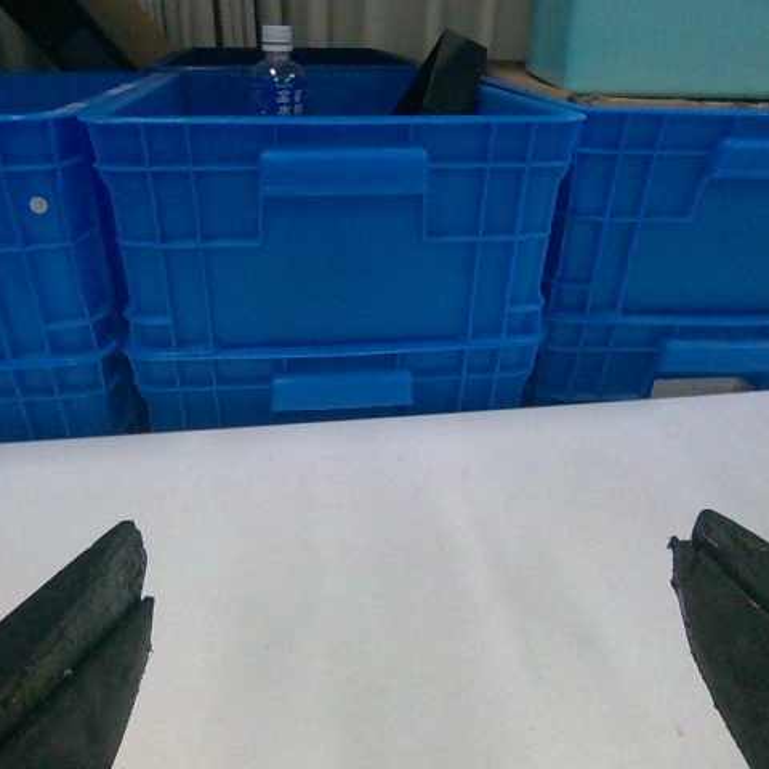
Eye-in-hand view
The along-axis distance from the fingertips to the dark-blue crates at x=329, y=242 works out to 13.7 in.
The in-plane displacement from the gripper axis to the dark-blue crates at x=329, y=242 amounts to 1.1 in to the left and 2.3 in down.
